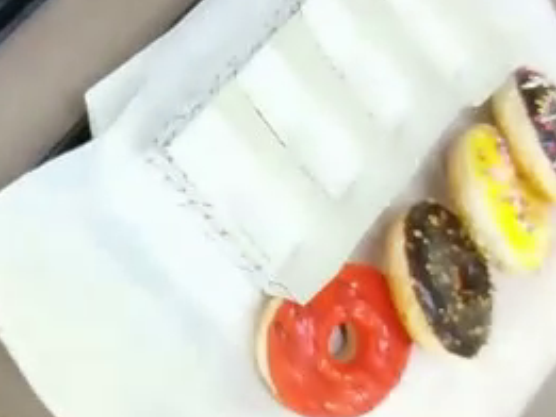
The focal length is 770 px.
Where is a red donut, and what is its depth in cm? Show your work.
Position in the image: (331, 352)
Opposite edges: (267, 380), (396, 320)
Apparent size = sqrt((396 - 267)^2 + (380 - 320)^2) = 142 px
True size: about 8.2 cm
Depth = focal length * true size / apparent size = 770 * 8.2 / 142 = 44.5 cm
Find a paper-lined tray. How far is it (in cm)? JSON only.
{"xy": [113, 298], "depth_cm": 38.7}
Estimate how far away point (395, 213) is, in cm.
43.6
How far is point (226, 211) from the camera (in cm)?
37.4
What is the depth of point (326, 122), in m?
0.390
